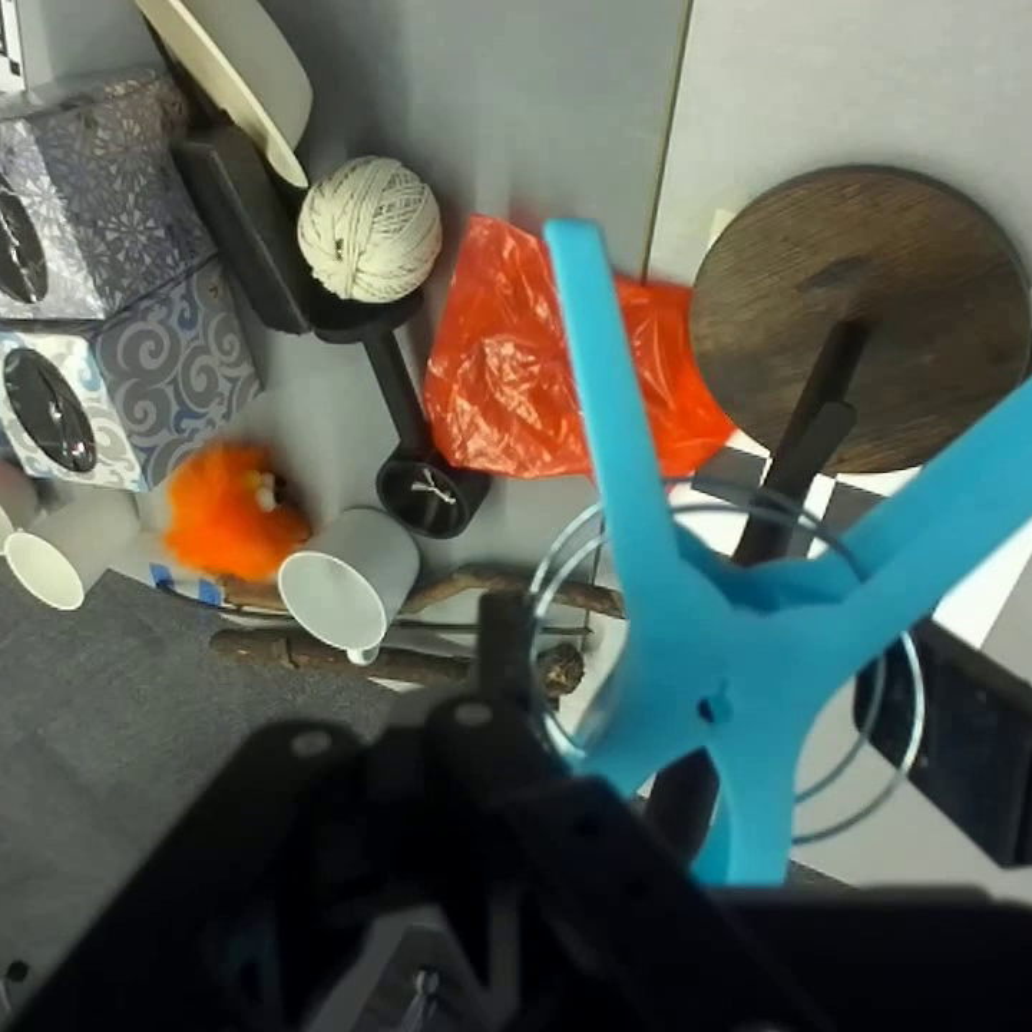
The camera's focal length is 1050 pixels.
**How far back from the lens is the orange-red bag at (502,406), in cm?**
65.3 cm

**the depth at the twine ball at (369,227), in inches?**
22.8 in

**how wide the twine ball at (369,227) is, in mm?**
80 mm

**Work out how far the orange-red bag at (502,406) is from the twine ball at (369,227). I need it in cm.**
13.9 cm

